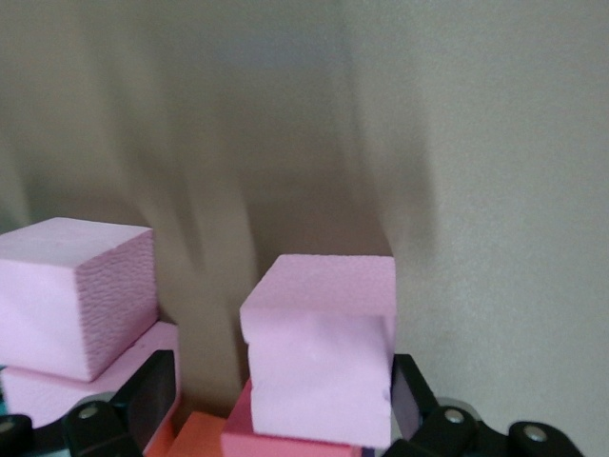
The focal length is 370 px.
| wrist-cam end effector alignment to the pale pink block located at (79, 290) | left 8.9 centimetres / up 3.7 centimetres |
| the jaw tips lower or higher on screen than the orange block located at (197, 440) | higher |
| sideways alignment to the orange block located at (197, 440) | left 5.8 centimetres |
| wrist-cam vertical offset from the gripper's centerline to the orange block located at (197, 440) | down 7.2 centimetres |
